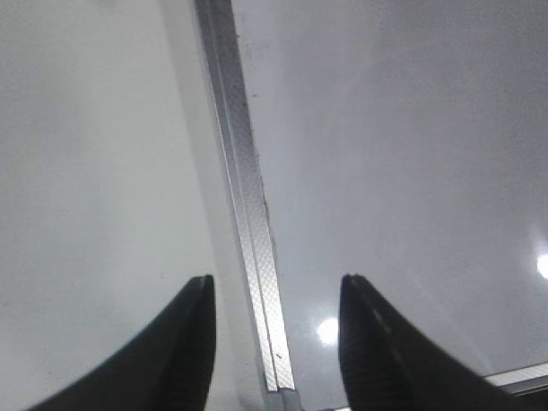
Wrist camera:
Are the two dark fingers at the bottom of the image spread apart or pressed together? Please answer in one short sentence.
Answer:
The two dark fingers are spread apart.
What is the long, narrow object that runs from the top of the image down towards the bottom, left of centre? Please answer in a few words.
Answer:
A grey metallic strip
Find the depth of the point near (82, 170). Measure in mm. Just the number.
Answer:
254
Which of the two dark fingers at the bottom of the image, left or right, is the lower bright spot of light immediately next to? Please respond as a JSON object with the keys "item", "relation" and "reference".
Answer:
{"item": "bright spot of light", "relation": "next to", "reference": "right dark finger"}
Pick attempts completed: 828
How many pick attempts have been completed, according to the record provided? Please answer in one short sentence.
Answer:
A total of 828 pick attempts have been completed.
